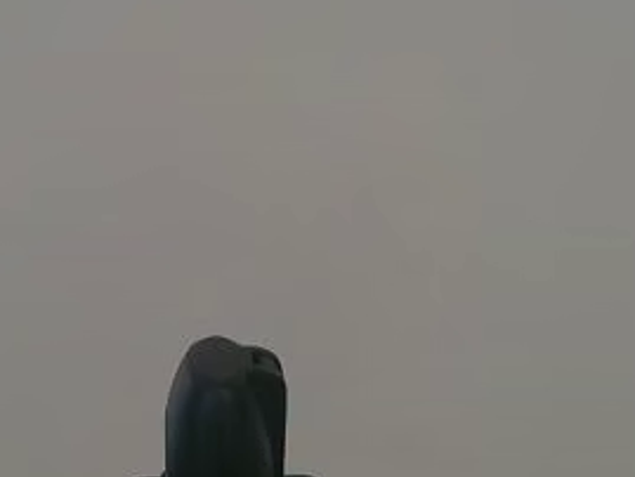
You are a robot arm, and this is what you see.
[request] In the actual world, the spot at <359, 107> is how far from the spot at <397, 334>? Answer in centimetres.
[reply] 13.9
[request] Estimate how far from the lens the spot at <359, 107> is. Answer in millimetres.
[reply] 568
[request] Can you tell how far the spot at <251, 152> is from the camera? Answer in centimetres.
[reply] 58.8
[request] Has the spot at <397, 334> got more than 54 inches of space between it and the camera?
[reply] No.
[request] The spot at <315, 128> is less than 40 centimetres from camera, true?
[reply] No.
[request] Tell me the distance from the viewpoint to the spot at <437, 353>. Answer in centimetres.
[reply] 57.7
